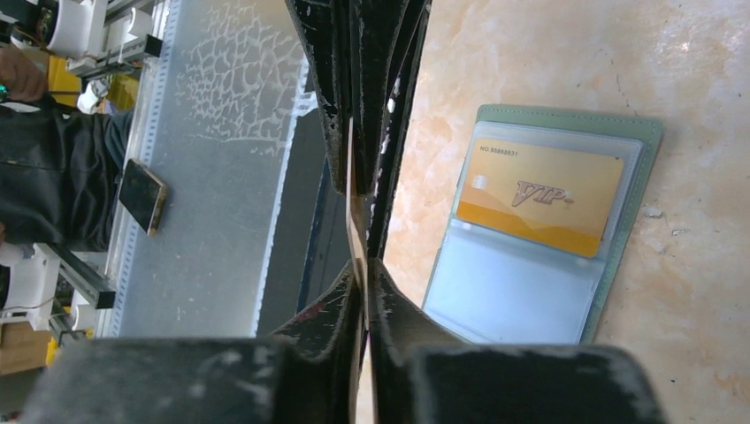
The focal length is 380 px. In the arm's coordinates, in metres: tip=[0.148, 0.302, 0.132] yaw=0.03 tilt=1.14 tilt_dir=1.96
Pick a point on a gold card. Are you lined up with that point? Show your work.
Gold card: pixel (538, 192)
Going straight down, the gripper lands at: (479, 269)
Gap right in the picture ≈ 0.039 m
Gap up in the picture ≈ 0.044 m
Picture right, in the arm's axes = (cos(yaw), sin(yaw)) = (cos(0.03), sin(0.03)) = (1.000, 0.030)
Picture up, in the arm's axes = (-sin(yaw), cos(yaw)) = (-0.030, 1.000)
Move = gap right × picture right + gap up × picture up = 0.039 × (1.000, 0.030) + 0.044 × (-0.030, 1.000) = (0.038, 0.045) m
Target = tip + move = (0.148, 0.302) + (0.038, 0.045) = (0.186, 0.347) m
Length of the move = √(0.038² + 0.045²) = 0.059 m
Lined up (within 0.02 m)? 0.059 ≥ 0.02, so no
